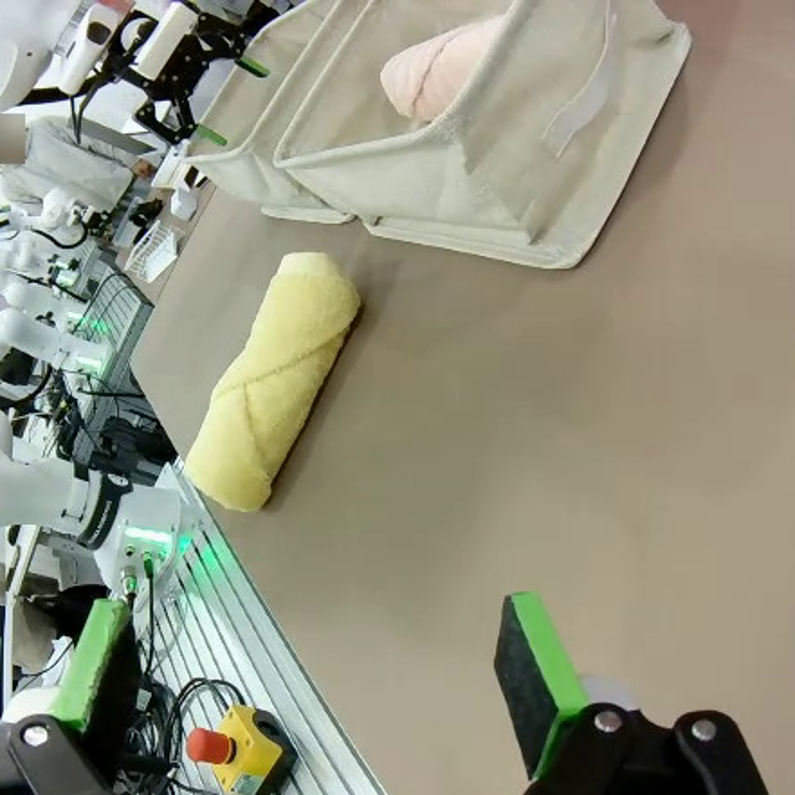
1. What's the end-to-end length of the yellow towel located at <274, 379>?
22.1 cm
2. Which is at less depth: the yellow towel located at <274, 379> or the red stop button located at <240, 750>?
the yellow towel
3. Planning a pinch grasp on the yellow towel located at <274, 379>: how wide is it?
7.8 cm
